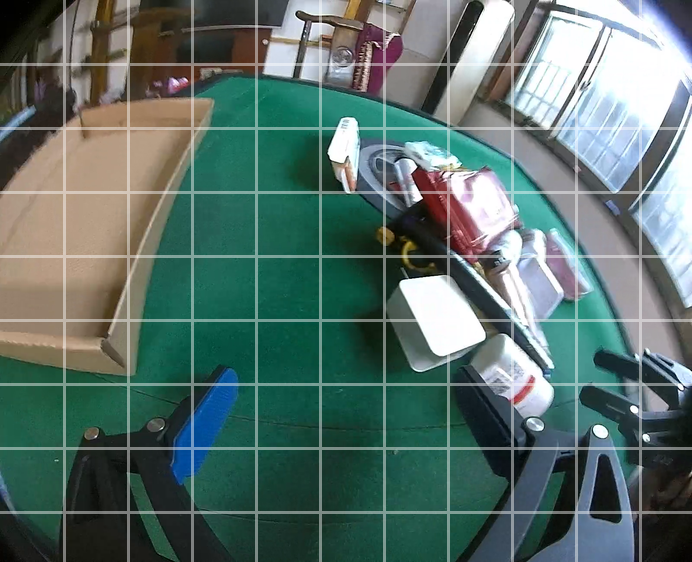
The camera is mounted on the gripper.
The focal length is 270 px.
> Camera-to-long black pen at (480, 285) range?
15.7 cm
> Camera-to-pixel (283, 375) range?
12.5 cm
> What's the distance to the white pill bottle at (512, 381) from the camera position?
12.4 cm
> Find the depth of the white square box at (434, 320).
13.3 cm
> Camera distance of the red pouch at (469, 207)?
17.9 cm
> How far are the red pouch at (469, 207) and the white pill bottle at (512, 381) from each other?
12.7 cm
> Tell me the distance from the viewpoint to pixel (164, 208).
13.1 cm
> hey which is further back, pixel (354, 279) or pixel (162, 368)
pixel (354, 279)
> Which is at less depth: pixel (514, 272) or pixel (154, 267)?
pixel (154, 267)
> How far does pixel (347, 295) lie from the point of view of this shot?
16.2 cm
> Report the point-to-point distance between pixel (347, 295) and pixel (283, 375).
6.2 cm
